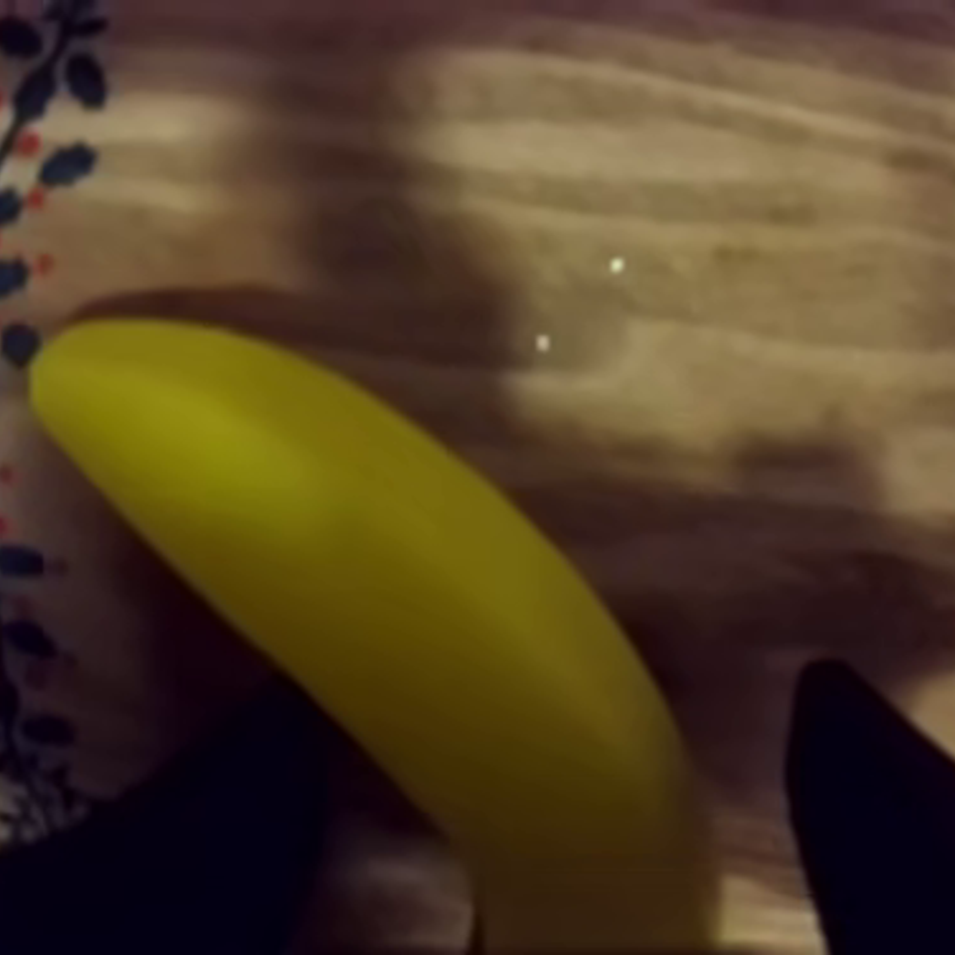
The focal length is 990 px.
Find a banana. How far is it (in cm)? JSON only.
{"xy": [354, 549], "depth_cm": 9.2}
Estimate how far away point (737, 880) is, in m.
0.15
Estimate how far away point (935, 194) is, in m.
0.12
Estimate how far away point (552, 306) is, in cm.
11.9
